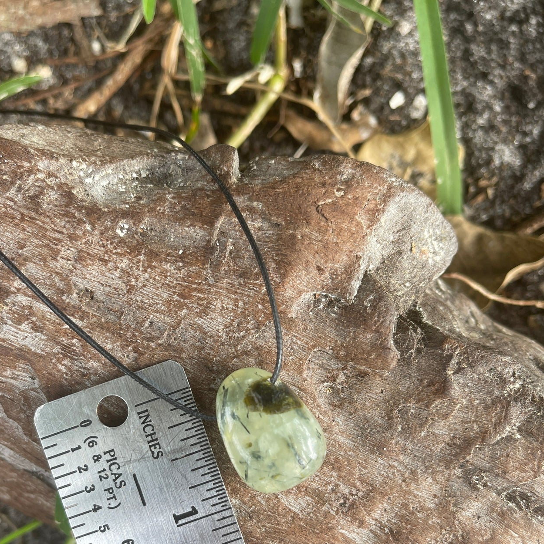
**I'm curious how wide the dead leaf at <339, 63> is. No need to be exact. Answer in a sentence.**
Measured across, the dead leaf at <339, 63> comes to 10 mm.

**I want the one farther from the camera, the dry grass stem at <123, 68> or the prehnite pendant. Answer in a sentence.**
Of the dry grass stem at <123, 68> and the prehnite pendant, the more remote from the camera is the dry grass stem.

**how long is the prehnite pendant actually, not in the image
No need to be exact. Answer in a sentence.**
The length of the prehnite pendant is about 24 mm.

